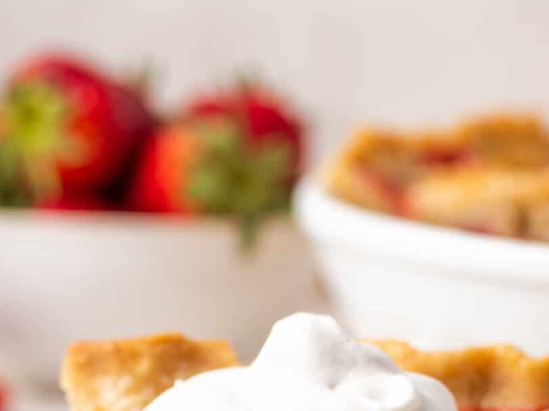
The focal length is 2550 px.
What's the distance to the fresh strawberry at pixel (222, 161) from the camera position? Approximately 0.744 m
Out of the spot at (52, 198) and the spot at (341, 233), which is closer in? The spot at (341, 233)
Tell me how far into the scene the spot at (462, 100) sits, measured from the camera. Approximately 1.022 m
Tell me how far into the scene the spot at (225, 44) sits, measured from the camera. Approximately 1.050 m
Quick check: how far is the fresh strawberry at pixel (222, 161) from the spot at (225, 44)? Approximately 0.316 m
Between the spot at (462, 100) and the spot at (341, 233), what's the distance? Approximately 0.438 m
